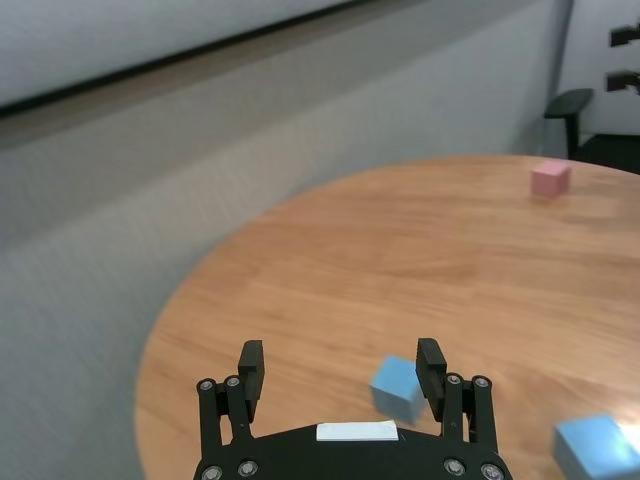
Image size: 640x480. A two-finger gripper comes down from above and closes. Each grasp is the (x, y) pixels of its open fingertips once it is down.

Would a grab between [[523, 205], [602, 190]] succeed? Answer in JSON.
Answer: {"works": false, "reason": "misses"}

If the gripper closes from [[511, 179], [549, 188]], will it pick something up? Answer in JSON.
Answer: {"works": false, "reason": "finger_hits_object"}

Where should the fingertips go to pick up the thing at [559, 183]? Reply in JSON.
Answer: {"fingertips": [[515, 194], [592, 181]]}

